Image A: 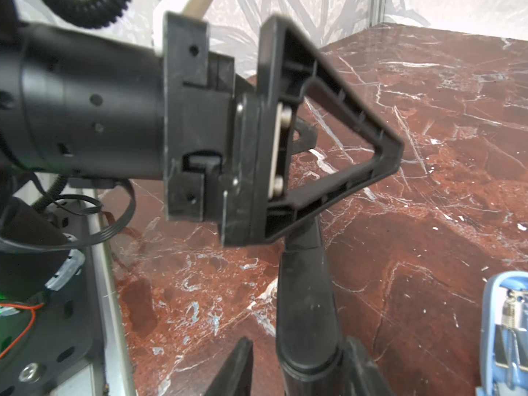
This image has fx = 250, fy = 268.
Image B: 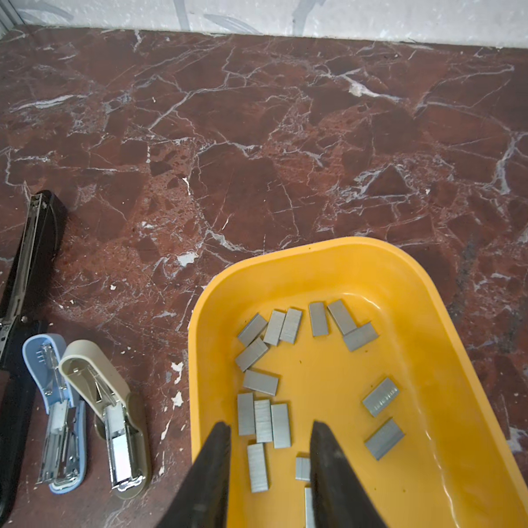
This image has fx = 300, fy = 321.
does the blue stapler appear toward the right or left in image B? Left.
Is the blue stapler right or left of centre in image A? Right.
